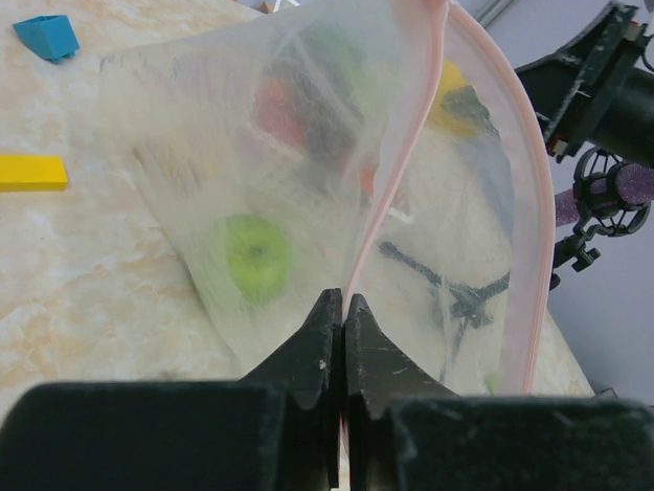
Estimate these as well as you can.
How far away from the viewer does the spot at pixel column 90, row 214 sit?
362 millimetres

Checking: how far is the spot at pixel column 519, row 475 from my camera right now?
30 millimetres

Quick one: depth of the spot at pixel column 76, row 46?
424 millimetres

Estimate the distance between the camera and the spot at pixel column 130, row 369.
321 millimetres

Depth of the spot at pixel column 60, row 329 from the viewer?
307 millimetres

Which would the camera see as farther away: the spot at pixel column 135, row 327 or the spot at pixel column 49, row 106?
the spot at pixel column 49, row 106

